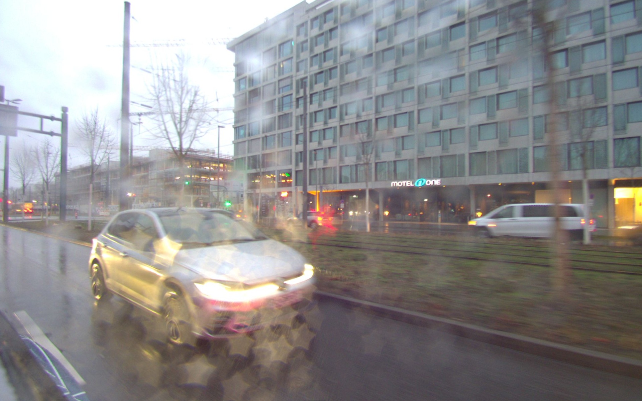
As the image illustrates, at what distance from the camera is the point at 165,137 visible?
416 inches

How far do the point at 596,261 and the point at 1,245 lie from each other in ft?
250

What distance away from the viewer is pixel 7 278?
7.08 metres

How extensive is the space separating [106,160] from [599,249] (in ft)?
74.1

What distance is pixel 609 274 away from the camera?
6181 millimetres

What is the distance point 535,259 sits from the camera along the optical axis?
27.1 feet

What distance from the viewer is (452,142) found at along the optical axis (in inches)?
1447

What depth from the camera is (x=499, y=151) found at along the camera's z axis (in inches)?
1327

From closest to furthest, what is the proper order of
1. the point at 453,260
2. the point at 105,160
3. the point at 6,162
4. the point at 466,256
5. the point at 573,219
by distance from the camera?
the point at 453,260
the point at 466,256
the point at 573,219
the point at 105,160
the point at 6,162

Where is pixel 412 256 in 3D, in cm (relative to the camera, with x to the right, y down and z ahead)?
(262, 150, 912)

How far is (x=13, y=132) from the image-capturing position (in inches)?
759

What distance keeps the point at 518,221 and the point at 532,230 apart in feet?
2.27

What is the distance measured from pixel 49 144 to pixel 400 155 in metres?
33.8

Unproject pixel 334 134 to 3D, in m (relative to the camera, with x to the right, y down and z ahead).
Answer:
(2.62, -9.06, 47.64)

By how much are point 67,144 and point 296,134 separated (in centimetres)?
3455

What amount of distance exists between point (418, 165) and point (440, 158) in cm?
265

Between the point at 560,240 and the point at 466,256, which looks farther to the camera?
the point at 560,240

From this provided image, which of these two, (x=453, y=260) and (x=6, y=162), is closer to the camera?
(x=453, y=260)

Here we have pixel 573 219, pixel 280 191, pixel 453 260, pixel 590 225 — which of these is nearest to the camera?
pixel 453 260

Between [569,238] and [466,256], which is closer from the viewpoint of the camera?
[466,256]

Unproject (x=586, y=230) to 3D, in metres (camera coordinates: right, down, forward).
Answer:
(10.30, 1.15, 12.69)

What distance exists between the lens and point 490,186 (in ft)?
118

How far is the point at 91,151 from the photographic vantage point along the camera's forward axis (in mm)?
17912
